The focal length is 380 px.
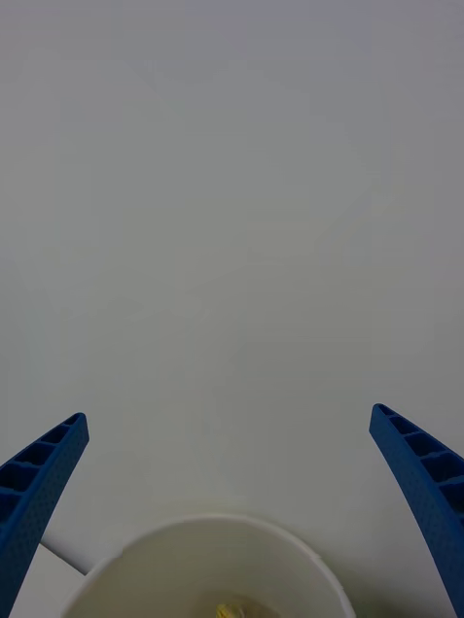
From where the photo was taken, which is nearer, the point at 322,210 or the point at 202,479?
the point at 322,210

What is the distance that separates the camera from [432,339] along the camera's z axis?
23.9 cm

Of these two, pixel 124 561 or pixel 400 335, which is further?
pixel 124 561

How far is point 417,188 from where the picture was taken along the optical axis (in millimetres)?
233

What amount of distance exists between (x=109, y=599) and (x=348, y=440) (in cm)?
22.8

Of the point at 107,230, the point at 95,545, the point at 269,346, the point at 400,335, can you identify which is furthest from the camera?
the point at 95,545

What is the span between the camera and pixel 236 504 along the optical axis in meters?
0.344

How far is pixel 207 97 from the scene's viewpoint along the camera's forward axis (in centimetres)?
29.2

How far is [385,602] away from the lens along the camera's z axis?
0.969ft

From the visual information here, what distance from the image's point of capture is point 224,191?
0.295 meters

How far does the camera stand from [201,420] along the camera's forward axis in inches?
13.45

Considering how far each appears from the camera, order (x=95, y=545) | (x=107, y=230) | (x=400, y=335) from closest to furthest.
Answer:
(x=400, y=335), (x=107, y=230), (x=95, y=545)

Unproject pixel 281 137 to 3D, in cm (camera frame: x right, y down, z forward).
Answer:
(3.5, -12.0, 26.8)

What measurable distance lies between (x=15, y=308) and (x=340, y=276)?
357 mm

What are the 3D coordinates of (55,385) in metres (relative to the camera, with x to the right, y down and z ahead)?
(-0.197, 0.085, 0.422)

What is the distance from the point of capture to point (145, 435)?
0.375 meters

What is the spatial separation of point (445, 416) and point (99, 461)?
341mm

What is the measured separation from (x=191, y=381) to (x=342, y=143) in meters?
0.222

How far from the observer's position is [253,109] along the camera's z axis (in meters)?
0.276

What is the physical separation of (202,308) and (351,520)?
0.203 m

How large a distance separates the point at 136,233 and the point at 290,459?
232 mm

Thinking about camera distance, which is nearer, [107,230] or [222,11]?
[222,11]

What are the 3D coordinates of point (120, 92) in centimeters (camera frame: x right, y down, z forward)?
(-9.6, -18.6, 32.5)
